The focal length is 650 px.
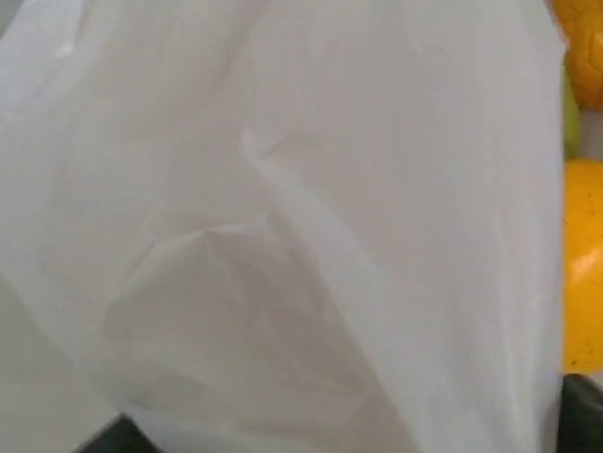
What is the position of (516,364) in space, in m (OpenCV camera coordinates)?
(0.030, 0.019, 0.089)

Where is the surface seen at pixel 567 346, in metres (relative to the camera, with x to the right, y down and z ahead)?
(0.084, 0.038, 0.198)

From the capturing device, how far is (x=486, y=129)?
96mm

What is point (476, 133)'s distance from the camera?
0.316 feet

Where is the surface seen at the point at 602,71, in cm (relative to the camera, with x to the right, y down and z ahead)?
(12.7, -6.5, 25.8)

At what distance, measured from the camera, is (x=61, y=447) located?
25.2 centimetres

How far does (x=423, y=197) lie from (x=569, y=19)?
0.21m

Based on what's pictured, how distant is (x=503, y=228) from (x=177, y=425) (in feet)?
0.17

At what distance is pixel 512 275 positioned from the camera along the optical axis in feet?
0.30

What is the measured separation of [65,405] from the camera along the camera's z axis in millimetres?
258

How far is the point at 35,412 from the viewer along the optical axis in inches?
10.12

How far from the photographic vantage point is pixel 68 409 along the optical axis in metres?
0.26

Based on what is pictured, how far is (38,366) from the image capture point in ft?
0.86

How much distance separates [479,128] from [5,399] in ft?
0.76

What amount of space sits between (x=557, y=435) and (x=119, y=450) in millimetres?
60

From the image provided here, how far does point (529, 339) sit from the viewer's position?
90 mm

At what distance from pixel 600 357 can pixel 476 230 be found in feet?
0.44
